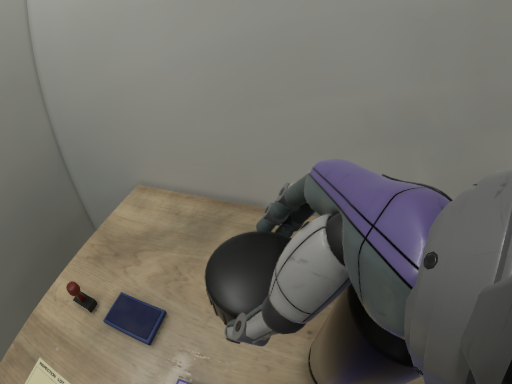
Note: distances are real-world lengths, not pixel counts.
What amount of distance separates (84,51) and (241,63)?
45.8 centimetres

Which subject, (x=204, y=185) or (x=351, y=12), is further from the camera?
(x=204, y=185)

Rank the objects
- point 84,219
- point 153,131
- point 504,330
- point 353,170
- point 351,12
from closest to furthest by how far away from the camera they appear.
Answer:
point 504,330
point 353,170
point 351,12
point 153,131
point 84,219

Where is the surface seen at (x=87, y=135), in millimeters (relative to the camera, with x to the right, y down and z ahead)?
(-546, -183, 684)

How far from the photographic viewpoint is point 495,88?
12.57 inches

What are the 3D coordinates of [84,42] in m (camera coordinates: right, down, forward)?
(-0.460, -0.401, 0.488)

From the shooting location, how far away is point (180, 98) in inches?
21.10

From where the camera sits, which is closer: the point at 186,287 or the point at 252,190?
the point at 186,287

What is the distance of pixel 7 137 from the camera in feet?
1.728

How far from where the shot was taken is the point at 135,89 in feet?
1.794

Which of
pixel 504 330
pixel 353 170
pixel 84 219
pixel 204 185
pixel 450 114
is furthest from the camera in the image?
pixel 84 219

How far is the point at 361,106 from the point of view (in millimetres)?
446

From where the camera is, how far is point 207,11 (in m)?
0.403

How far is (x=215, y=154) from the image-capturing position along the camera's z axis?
60.5 centimetres

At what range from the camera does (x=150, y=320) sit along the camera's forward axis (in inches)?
15.20

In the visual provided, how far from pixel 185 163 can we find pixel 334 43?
18.05 inches

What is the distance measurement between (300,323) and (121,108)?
0.682 meters

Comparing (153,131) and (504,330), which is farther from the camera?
(153,131)

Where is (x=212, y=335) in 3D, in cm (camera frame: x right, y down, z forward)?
(-7.5, 24.8, 38.6)

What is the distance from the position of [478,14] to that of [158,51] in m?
0.665

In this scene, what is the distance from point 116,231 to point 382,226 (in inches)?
25.70

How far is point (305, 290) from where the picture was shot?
0.088 metres

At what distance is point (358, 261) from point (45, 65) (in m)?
0.972
